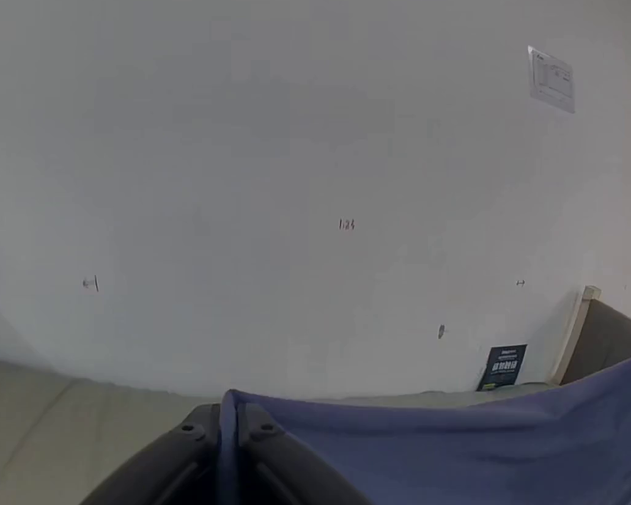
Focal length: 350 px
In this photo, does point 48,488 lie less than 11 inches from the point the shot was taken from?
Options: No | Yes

No

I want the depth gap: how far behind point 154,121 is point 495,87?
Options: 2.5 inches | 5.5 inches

5.5 inches

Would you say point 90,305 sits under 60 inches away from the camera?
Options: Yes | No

Yes

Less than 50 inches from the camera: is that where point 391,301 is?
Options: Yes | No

Yes

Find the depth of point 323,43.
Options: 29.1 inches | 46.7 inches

29.1 inches

